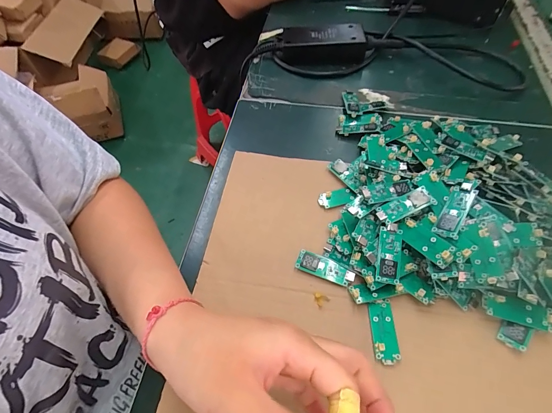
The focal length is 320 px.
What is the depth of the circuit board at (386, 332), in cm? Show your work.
Edges: (377, 301), (389, 365)
Physical size ≈ 5.2 cm
Apparent size = √((389 - 377)² + (365 - 301)²) = 65 px
Distance from the camera = focal length · physical size / apparent size = 320 · 5.2 / 65 = 25.6 cm
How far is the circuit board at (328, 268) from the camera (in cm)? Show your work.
Edges: (297, 257), (354, 279)
Physical size ≈ 5.4 cm
Apparent size = √((354 - 297)² + (279 - 257)²) = 61 px
Distance from the camera = focal length · physical size / apparent size = 320 · 5.4 / 61 = 28.3 cm
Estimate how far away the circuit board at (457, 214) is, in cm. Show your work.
Edges: (467, 182), (442, 237)
Physical size ≈ 5.1 cm
Apparent size = √((467 - 442)² + (237 - 182)²) = 60 px
Distance from the camera = focal length · physical size / apparent size = 320 · 5.1 / 60 = 27.2 cm
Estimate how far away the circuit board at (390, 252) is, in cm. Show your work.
Edges: (390, 230), (385, 283)
Physical size ≈ 4.6 cm
Apparent size = √((390 - 385)² + (283 - 230)²) = 53 px
Distance from the camera = focal length · physical size / apparent size = 320 · 4.6 / 53 = 27.8 cm
